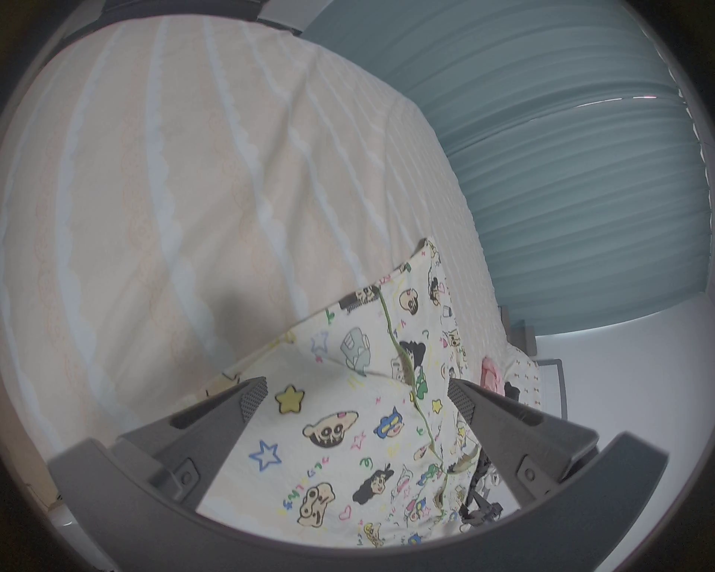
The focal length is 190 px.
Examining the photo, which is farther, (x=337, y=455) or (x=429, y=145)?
(x=429, y=145)

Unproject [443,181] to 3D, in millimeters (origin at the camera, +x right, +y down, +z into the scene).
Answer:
(339, -406, 655)

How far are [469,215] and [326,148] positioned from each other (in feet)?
3.206

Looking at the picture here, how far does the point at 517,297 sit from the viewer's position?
1.343 m

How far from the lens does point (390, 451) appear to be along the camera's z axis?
190 millimetres

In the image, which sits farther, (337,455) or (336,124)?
(336,124)

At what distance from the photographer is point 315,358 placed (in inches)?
5.95

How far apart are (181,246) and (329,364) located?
0.143m

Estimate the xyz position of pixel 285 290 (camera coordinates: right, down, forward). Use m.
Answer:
(-0.056, 0.004, 0.148)

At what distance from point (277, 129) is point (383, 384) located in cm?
29.6

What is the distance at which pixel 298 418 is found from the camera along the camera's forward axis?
12.5 cm

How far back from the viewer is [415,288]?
28.3cm

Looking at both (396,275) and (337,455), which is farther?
(396,275)

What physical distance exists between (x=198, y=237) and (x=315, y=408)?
0.504 ft

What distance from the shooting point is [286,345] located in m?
0.137

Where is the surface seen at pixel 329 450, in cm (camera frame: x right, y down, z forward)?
(-2.4, 14.5, 13.7)

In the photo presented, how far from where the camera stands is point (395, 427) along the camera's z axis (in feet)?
0.664

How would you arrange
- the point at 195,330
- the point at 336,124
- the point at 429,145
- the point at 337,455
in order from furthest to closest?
1. the point at 429,145
2. the point at 336,124
3. the point at 337,455
4. the point at 195,330

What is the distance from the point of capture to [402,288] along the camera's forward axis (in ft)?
0.847

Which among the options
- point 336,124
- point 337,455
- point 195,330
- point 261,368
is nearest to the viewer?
point 195,330

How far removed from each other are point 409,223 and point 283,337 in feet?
0.953

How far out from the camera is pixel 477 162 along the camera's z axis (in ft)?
3.157

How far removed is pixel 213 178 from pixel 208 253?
0.199 feet
